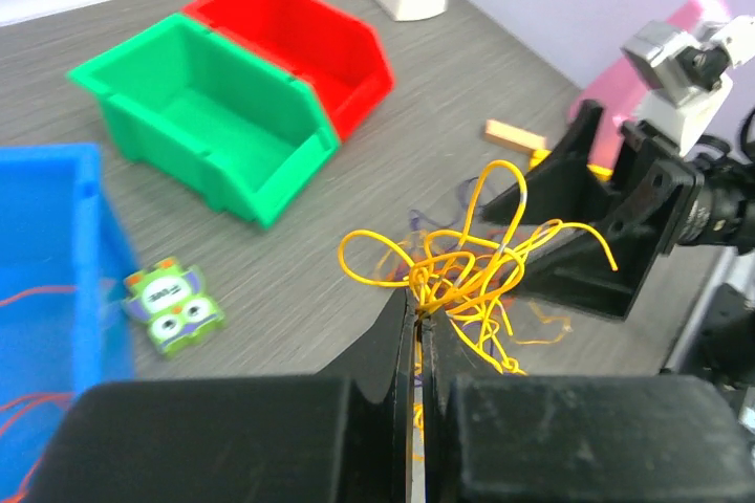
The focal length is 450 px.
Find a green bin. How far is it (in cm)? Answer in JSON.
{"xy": [213, 115], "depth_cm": 45.7}
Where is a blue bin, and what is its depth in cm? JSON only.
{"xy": [56, 243], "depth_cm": 33.3}
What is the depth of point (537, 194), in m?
0.35
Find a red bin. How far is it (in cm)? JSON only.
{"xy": [302, 36], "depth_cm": 50.8}
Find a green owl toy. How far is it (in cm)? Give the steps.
Pixel: (170, 304)
Opposite edges: (150, 270), (192, 343)
Apparent size = √((192 − 150)² + (343 − 270)²) = 84 px
Actual size ≈ 6.7 cm
Distance from the camera = focal length × actual size / apparent size = 450 × 6.7 / 84 = 35.9 cm
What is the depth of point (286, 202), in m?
0.40
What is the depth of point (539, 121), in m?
0.61
